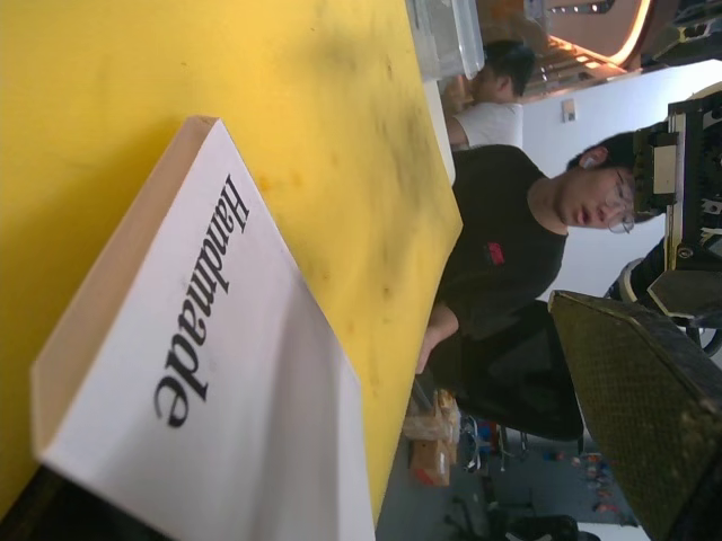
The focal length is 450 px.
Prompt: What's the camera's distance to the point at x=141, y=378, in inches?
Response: Approximately 2.0 in.

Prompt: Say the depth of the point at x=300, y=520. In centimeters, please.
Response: Approximately 8.7 cm.

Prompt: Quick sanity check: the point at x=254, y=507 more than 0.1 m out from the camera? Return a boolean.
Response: False

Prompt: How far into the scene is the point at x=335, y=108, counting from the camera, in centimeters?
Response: Approximately 17.0 cm.

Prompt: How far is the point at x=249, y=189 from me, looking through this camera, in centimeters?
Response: Approximately 8.8 cm.

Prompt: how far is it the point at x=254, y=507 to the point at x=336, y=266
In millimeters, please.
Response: Approximately 88 mm.

